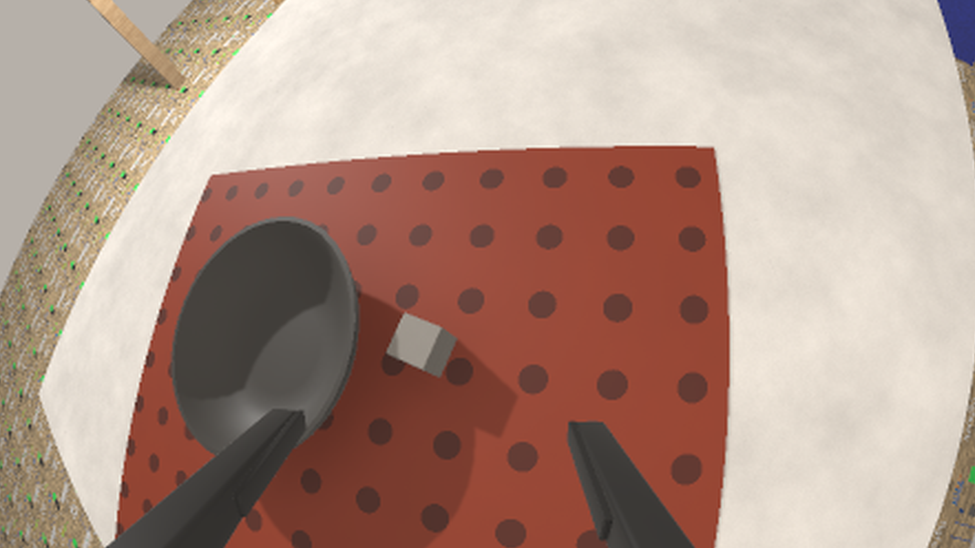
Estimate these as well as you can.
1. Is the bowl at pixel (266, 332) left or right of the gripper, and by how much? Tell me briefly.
Around 123 millimetres left.
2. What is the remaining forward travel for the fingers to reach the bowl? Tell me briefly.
About 159 millimetres along the axis.
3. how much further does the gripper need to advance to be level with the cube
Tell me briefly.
About 109 millimetres, forward only.
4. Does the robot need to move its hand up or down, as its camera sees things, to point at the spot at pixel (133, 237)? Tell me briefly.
Should be up.
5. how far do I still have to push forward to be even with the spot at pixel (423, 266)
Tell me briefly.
About 157 millimetres along the axis.
